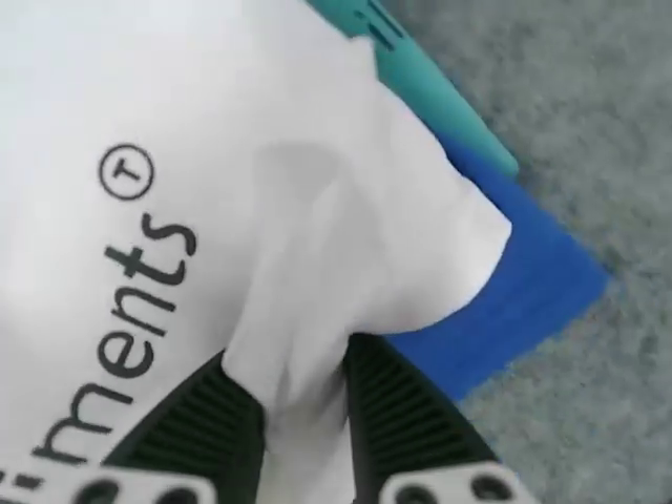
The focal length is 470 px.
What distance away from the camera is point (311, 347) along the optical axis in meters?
0.119

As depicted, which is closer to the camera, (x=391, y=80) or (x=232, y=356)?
(x=232, y=356)

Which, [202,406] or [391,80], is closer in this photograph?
[202,406]

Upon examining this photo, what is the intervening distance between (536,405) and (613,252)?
0.072 meters

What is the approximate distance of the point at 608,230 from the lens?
19.8cm

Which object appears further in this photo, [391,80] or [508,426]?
[508,426]

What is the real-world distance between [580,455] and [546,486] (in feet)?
0.064

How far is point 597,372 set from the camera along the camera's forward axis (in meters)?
0.200

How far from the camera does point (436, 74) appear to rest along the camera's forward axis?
0.172 metres

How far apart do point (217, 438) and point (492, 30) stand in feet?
0.585

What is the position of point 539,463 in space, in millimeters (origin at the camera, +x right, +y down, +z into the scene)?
(81, 88, 198)

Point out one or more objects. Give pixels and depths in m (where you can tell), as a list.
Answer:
- teal shirt (420, 74): 0.170 m
- white shirt (211, 210)
- blue shirt (525, 295)

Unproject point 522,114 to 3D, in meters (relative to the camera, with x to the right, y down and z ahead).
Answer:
(0.071, -0.055, 0.192)

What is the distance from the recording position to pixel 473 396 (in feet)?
0.638

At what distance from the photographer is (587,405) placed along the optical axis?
7.87 inches

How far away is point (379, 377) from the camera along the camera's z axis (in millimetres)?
106

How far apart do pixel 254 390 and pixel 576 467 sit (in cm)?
16.2

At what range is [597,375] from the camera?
0.656 ft
